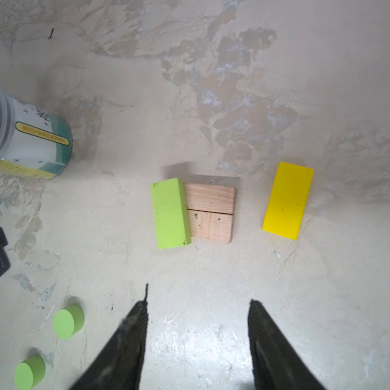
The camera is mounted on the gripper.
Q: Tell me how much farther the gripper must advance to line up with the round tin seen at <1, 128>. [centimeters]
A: ~15.1 centimeters
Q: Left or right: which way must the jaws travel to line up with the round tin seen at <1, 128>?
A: left
